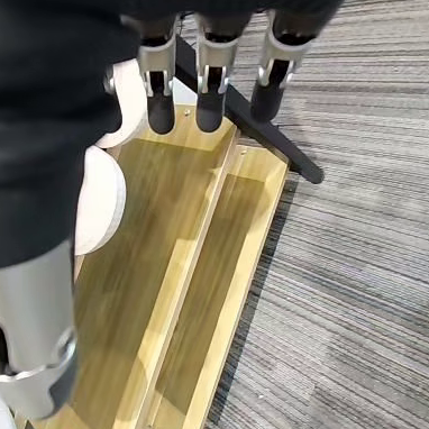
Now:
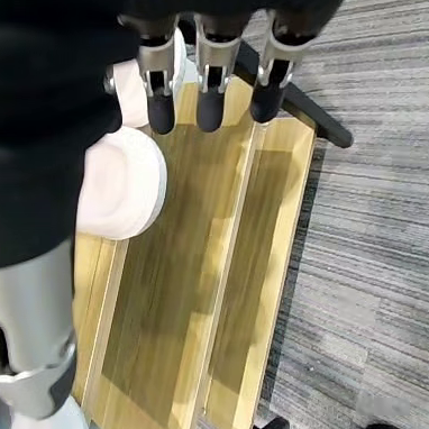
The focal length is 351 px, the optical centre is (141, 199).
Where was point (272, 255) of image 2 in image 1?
[234, 279]
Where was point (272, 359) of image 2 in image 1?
[223, 383]
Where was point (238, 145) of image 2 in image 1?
[210, 171]
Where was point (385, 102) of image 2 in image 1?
[357, 145]
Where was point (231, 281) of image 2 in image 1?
[192, 302]
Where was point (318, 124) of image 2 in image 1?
[290, 159]
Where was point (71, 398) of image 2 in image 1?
[8, 406]
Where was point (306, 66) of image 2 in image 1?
[290, 101]
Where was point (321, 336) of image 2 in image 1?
[273, 364]
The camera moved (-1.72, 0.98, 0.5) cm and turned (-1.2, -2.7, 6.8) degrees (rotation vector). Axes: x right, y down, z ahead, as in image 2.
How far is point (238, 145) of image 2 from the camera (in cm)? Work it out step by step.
Same point in image 1: (210, 171)
Lens distortion: small
Corrected for the turn = (210, 171) rotated by (1.2, 2.7, -6.8) degrees = (223, 154)
Parallax in x = 223 − 238 = -15 px
Pixels from centre = 223 − 141 = 82 px
Depth = (focal length × move right − pixels from centre × move ahead) / parallax = (351 × (-1.72) − 82 × 0.5) / (-15) = (-603.72 − 41) / (-15) = -644.72 / (-15) = 43.0 cm
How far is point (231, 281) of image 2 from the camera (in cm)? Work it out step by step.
Same point in image 1: (192, 302)
Lens distortion: small
Corrected for the turn = (192, 302) rotated by (1.2, 2.7, -6.8) degrees = (220, 287)
Parallax in x = 220 − 231 = -11 px
Pixels from centre = 220 − 141 = 79 px
Depth = (focal length × move right − pixels from centre × move ahead) / parallax = (351 × (-1.72) − 79 × 0.5) / (-11) = (-603.72 − 39.5) / (-11) = -643.22 / (-11) = 58.5 cm
